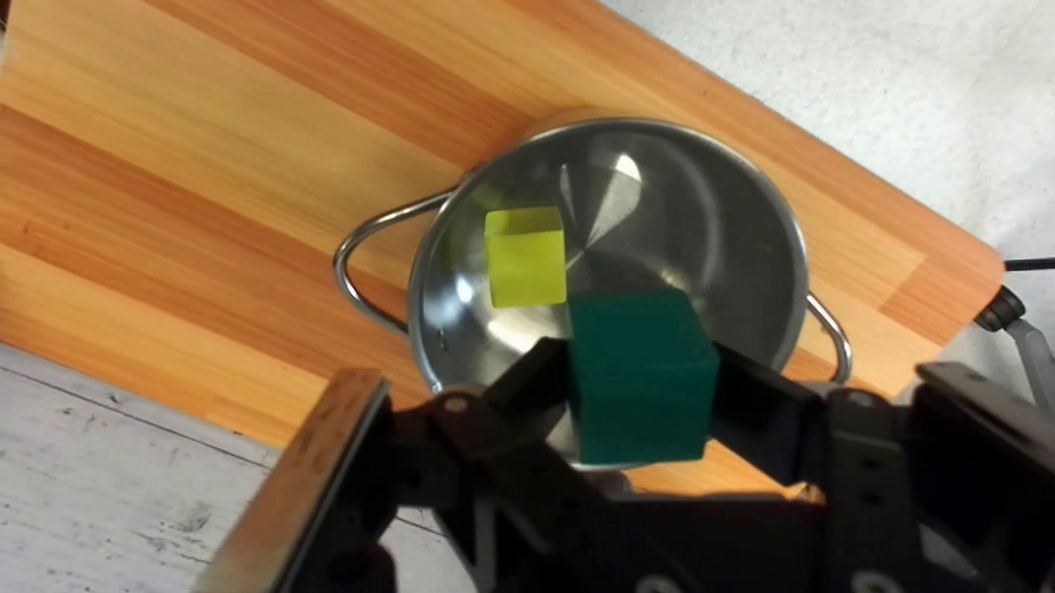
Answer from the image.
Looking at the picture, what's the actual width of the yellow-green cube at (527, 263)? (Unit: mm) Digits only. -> 28
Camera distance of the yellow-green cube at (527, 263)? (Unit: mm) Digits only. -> 220
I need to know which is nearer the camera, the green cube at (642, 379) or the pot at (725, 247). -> green cube
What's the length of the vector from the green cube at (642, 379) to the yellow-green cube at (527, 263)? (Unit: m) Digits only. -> 0.096
